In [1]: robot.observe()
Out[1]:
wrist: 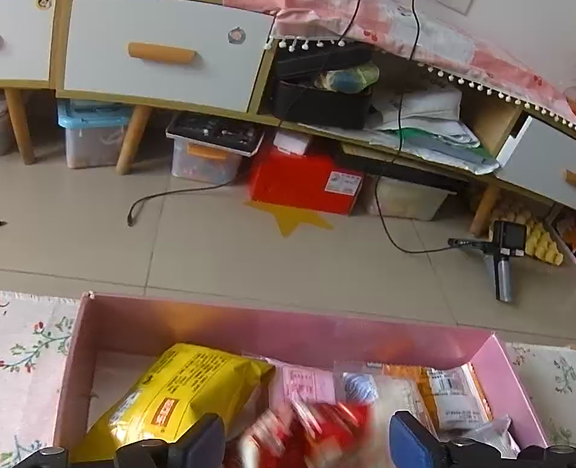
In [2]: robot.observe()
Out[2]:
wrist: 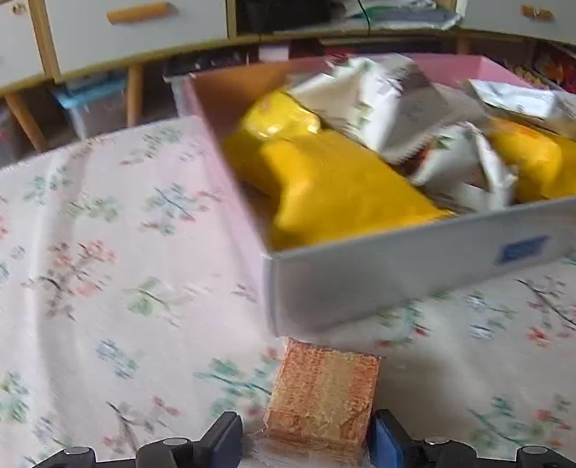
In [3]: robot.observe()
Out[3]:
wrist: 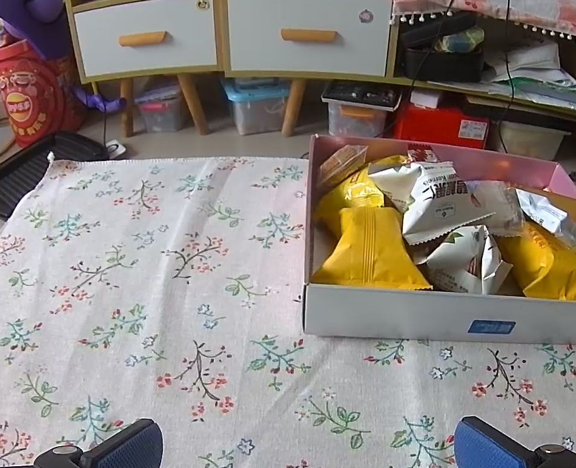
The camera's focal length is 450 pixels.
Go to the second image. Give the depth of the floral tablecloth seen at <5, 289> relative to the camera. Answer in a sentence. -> In camera coordinates, the floral tablecloth seen at <5, 289> has a depth of 0.212 m.
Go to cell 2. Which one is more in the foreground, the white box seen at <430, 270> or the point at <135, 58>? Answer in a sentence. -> Out of the white box seen at <430, 270> and the point at <135, 58>, closest to the camera is the white box seen at <430, 270>.
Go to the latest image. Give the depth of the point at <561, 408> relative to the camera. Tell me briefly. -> The depth of the point at <561, 408> is 0.237 m.
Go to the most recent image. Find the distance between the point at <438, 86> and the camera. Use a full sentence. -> The distance between the camera and the point at <438, 86> comes out to 0.988 m.
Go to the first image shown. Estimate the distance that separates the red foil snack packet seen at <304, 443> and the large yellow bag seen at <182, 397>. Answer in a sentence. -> A string stretched from the red foil snack packet seen at <304, 443> to the large yellow bag seen at <182, 397> would measure 0.053 m.
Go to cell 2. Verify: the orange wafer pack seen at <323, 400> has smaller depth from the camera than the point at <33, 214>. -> Yes.
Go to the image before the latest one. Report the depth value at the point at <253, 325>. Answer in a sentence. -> Looking through the camera, the point at <253, 325> is about 0.192 m away.
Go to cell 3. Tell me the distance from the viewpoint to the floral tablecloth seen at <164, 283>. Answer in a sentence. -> The floral tablecloth seen at <164, 283> sits 0.331 m from the camera.
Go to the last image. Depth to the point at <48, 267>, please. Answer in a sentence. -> By my estimate, the point at <48, 267> is 0.351 m from the camera.
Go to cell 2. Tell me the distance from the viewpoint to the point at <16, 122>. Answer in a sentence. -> Looking through the camera, the point at <16, 122> is about 0.886 m away.
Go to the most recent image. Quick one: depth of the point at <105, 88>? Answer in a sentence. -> The range from the camera to the point at <105, 88> is 1.151 m.
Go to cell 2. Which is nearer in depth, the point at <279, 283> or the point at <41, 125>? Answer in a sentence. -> Of the point at <279, 283> and the point at <41, 125>, the shallower in depth is the point at <279, 283>.
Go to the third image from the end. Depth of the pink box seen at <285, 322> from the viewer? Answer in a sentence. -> Measured from the camera, the pink box seen at <285, 322> is 0.234 m away.
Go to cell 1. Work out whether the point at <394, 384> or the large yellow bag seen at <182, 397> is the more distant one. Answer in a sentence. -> Of the two, the point at <394, 384> and the large yellow bag seen at <182, 397>, the farther is the point at <394, 384>.
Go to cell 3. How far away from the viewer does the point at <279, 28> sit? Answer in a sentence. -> From where the picture was taken, the point at <279, 28> is about 0.949 m away.
